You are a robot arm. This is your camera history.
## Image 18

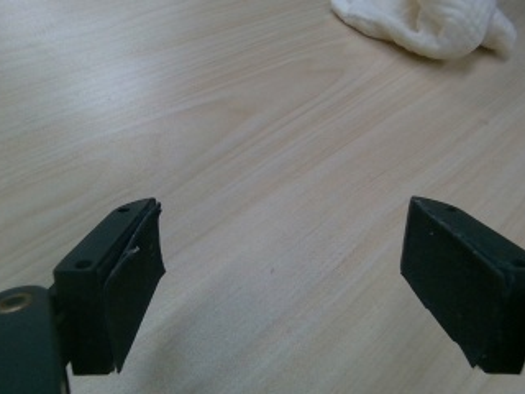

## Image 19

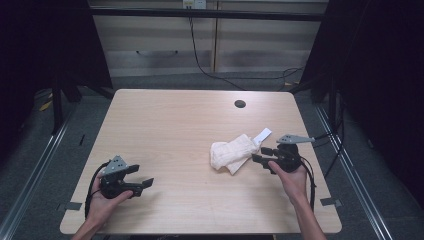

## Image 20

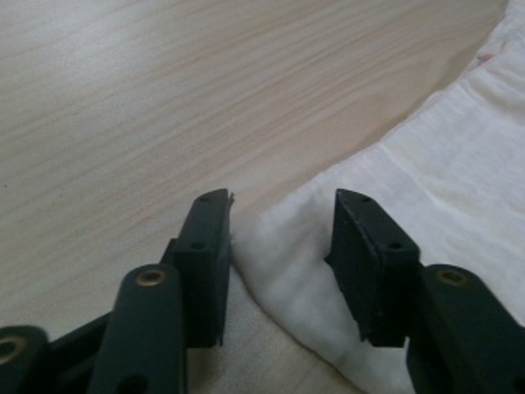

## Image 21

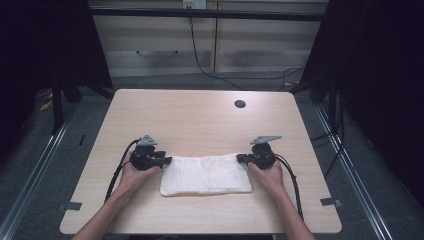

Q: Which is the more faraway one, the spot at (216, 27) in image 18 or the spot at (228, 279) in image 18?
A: The spot at (216, 27) in image 18.
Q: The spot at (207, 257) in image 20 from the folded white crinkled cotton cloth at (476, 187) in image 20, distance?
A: 117 mm.
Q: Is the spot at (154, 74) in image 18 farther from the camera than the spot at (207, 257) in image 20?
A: Yes.
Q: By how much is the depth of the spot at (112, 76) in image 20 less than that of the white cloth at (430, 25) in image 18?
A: 113 mm.
